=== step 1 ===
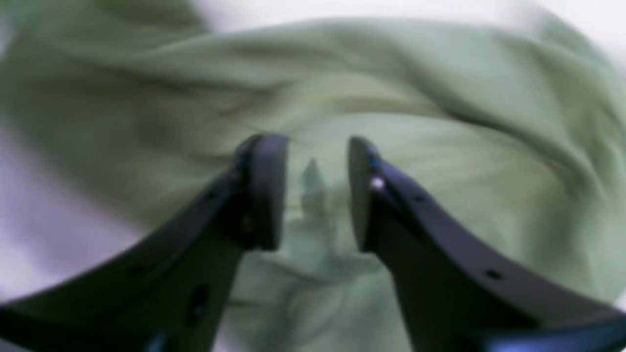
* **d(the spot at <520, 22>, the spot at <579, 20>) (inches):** 2.2
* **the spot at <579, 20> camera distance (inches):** 7.7
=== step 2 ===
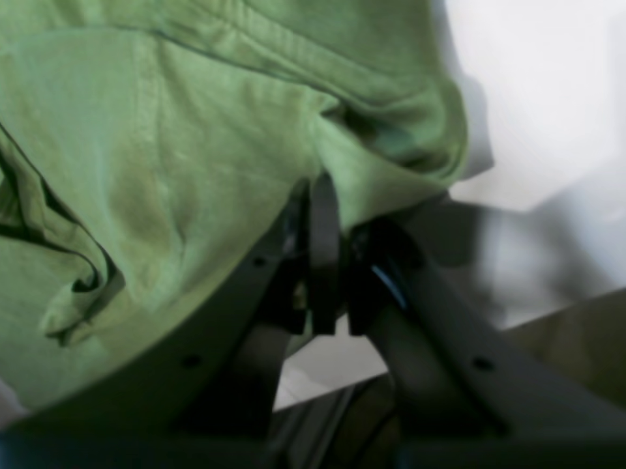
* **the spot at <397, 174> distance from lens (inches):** 3.5
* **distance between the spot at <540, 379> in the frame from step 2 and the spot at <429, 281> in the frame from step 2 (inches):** 1.1
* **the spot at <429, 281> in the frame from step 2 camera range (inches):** 3.0
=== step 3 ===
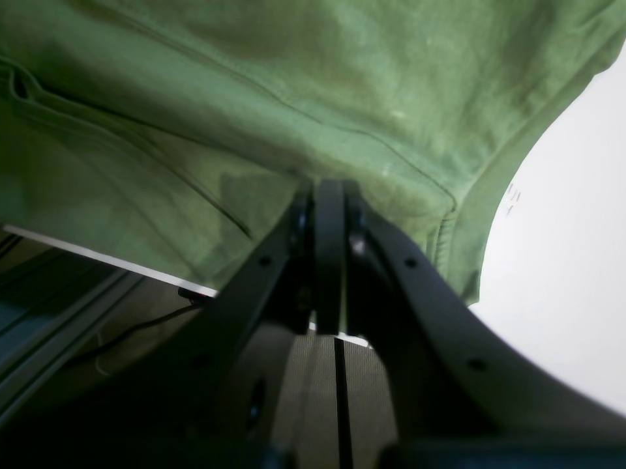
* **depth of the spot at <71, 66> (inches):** 5.4
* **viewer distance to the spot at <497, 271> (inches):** 8.3
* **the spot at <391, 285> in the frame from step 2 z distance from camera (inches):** 3.1
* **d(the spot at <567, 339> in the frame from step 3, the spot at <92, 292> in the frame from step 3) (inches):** 13.4
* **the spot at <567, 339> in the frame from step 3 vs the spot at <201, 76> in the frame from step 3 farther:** spot at <567, 339> in the frame from step 3
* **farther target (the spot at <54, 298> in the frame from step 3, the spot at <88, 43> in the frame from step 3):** spot at <54, 298> in the frame from step 3
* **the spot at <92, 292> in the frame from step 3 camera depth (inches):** 11.0
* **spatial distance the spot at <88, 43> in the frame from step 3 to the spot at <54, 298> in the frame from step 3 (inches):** 7.6
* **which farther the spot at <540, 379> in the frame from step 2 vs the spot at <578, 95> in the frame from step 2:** spot at <578, 95> in the frame from step 2
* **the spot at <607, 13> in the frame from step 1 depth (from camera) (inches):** 7.8
